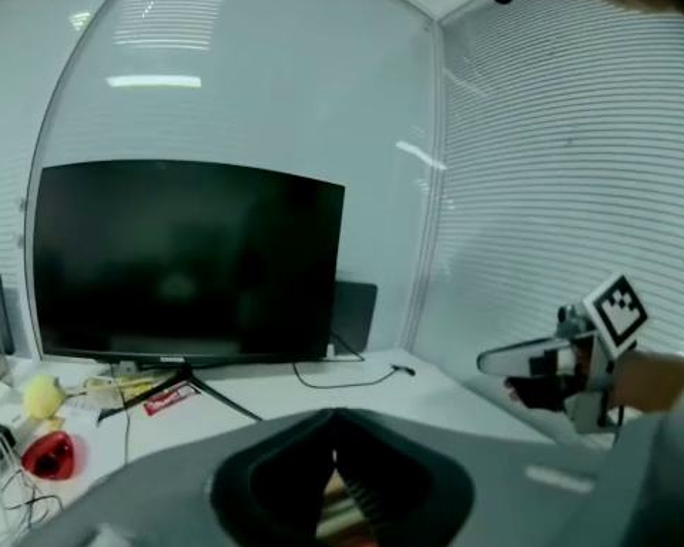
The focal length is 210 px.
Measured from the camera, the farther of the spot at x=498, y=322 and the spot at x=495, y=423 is the spot at x=498, y=322.
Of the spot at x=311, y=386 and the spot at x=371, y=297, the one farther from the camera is the spot at x=371, y=297.
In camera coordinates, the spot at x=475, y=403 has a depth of 45.2 cm.
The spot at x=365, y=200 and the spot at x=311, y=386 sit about 53.5 cm from each other.
